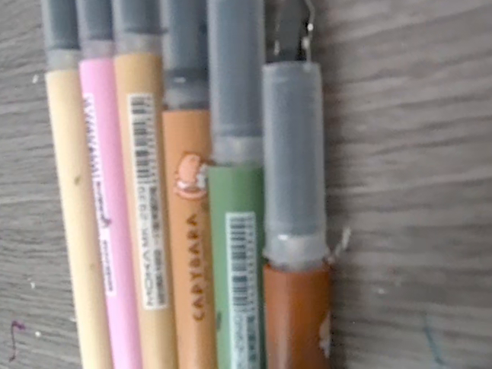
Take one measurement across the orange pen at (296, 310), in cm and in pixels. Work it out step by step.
Physical size ≈ 1.1 cm
Endpoints: (266, 311), (329, 310)
Size in pixels = sqrt((329 - 266)^2 + (311 - 310)^2) = 63 px
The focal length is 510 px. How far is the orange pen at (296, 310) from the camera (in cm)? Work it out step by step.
Distance from the camera = focal length * physical size / size in pixels = 510 * 1.1 / 63 = 8.9 cm
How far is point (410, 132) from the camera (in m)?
0.082
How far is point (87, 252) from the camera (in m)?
0.121
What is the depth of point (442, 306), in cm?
8.2
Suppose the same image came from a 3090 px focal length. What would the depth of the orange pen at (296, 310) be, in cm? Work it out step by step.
Distance from the camera = focal length * physical size / size in pixels = 3090 * 1.1 / 63 = 54.0 cm
